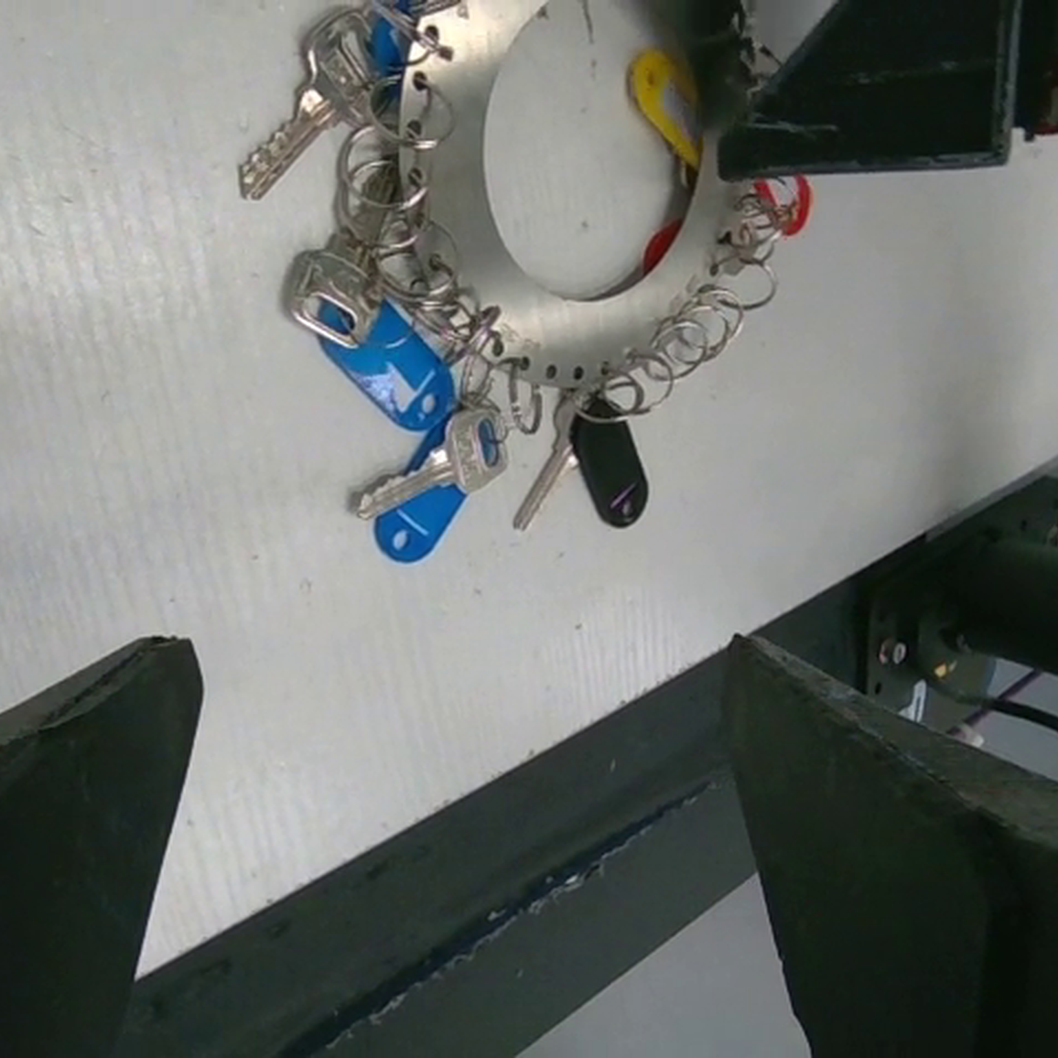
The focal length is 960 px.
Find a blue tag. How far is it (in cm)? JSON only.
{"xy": [395, 369], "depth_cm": 26.2}
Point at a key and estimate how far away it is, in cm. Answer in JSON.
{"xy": [331, 98], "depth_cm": 23.7}
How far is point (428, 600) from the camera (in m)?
0.291
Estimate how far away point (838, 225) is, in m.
0.370
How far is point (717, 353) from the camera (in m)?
0.343
